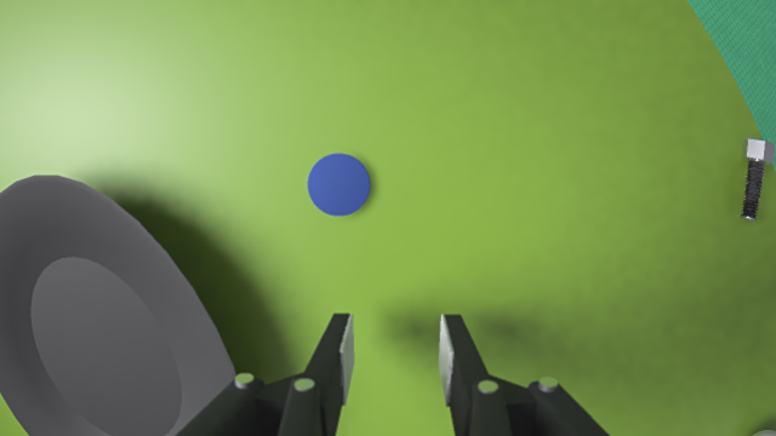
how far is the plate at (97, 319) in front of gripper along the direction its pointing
0.013 m
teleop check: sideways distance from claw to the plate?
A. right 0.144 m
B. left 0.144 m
B
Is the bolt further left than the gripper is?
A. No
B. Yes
A
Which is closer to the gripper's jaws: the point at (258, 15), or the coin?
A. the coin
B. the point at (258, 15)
A
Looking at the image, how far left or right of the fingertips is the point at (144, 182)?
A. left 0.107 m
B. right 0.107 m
A
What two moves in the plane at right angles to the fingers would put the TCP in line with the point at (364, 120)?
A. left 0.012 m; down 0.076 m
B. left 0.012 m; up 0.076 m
B
